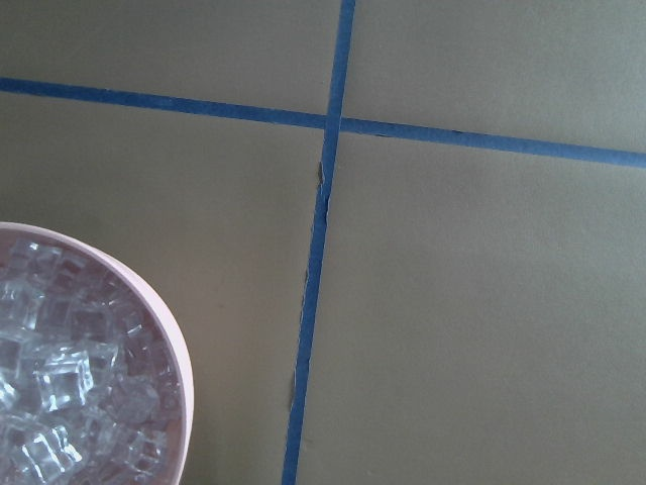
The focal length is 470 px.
depth at point 508,186	0.33 m
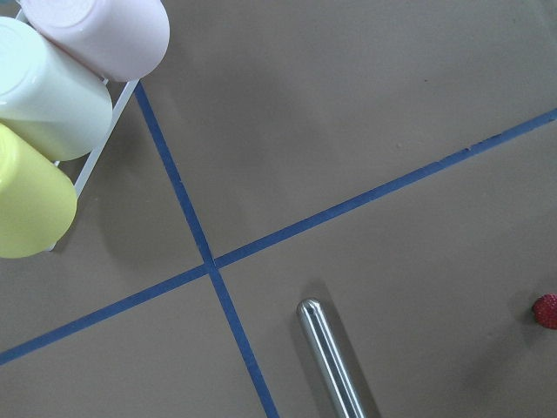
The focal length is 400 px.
depth at point 528,298	0.37 m
